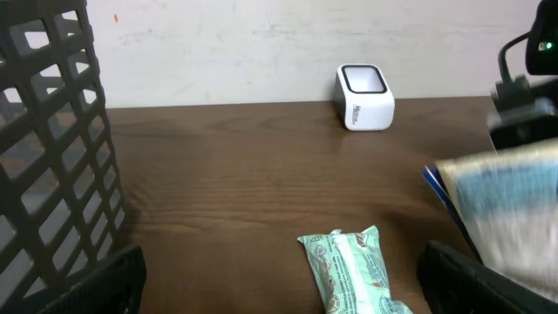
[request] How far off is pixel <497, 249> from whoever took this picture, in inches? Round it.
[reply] 8 inches
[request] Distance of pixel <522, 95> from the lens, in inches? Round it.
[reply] 8 inches
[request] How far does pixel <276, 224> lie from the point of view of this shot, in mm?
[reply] 318 millimetres
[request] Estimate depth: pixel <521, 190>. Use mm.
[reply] 187 millimetres
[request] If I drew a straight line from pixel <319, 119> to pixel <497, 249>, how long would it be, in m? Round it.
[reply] 0.39 metres
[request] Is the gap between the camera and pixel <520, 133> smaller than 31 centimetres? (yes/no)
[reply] yes
